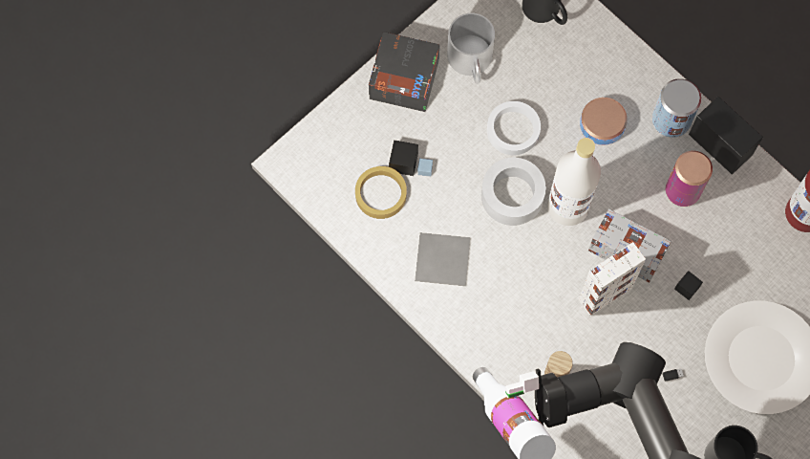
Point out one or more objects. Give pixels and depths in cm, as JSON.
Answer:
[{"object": "bottle", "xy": [574, 185], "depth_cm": 272.4}, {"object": "cylinder", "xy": [559, 363], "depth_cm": 274.1}]

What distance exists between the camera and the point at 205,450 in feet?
11.540

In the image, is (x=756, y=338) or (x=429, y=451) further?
(x=429, y=451)

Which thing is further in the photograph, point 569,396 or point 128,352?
point 128,352

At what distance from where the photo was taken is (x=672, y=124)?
2.905 metres

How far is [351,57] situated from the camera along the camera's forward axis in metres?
3.818

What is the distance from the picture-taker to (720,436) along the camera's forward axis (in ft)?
9.102

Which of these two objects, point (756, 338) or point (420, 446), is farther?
point (420, 446)

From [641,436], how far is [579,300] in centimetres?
43.5

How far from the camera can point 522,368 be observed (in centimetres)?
282.6

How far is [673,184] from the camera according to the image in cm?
285.6

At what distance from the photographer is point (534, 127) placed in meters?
2.948

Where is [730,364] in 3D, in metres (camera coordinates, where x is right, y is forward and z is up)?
(0.577, 2.824, -0.240)

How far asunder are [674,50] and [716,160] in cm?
93.0

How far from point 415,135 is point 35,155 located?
3.858ft

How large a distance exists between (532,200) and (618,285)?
23.5cm

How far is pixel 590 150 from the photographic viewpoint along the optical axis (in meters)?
2.634

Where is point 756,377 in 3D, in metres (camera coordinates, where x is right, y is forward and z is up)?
(0.623, 2.817, -0.261)
